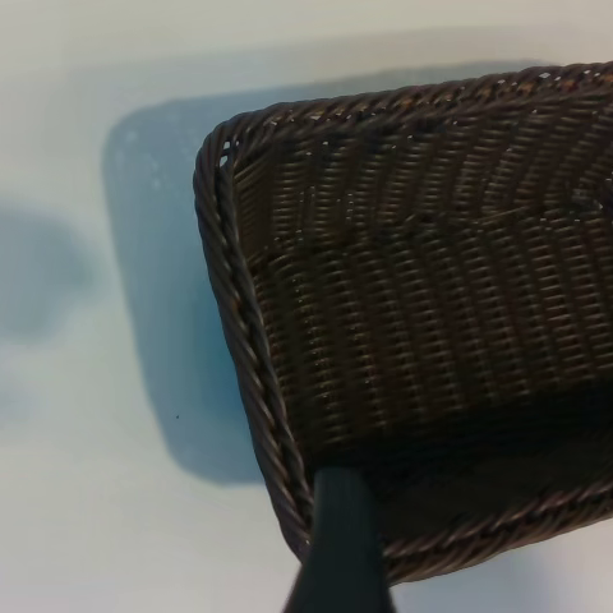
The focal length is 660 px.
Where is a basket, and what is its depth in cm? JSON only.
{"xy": [420, 249], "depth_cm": 36.6}
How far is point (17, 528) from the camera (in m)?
0.300
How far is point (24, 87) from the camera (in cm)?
35.7
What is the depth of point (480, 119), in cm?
31.7
